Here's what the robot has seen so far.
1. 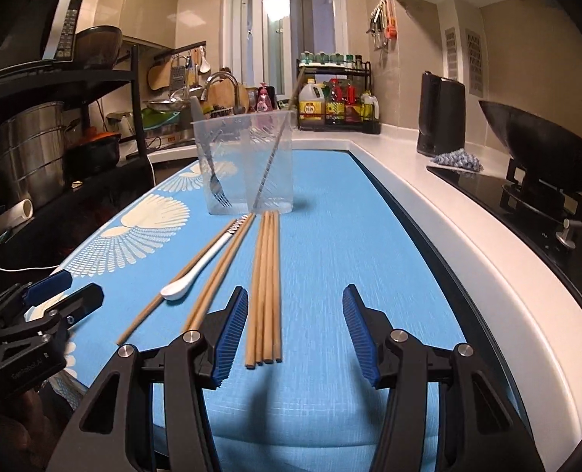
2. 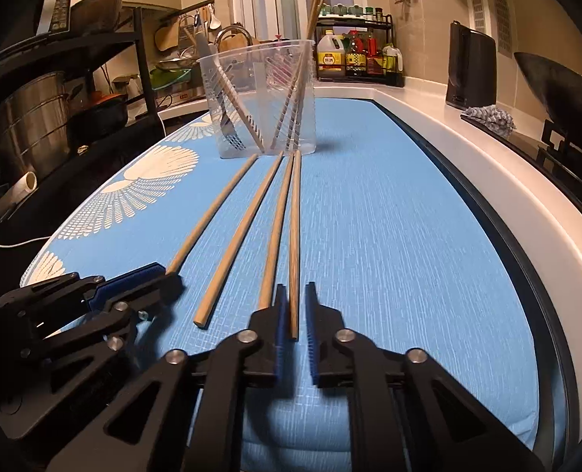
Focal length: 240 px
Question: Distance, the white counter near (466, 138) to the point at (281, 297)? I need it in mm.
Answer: 259

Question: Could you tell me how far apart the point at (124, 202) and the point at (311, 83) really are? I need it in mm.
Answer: 281

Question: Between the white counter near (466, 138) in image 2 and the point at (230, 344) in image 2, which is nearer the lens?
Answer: point at (230, 344) in image 2

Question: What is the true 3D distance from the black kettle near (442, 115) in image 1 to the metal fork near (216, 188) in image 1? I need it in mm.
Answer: 589

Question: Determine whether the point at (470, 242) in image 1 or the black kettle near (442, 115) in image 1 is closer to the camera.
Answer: point at (470, 242) in image 1

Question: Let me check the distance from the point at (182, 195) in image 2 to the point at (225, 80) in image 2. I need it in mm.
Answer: 160

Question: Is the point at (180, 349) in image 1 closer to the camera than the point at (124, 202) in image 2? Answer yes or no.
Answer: yes

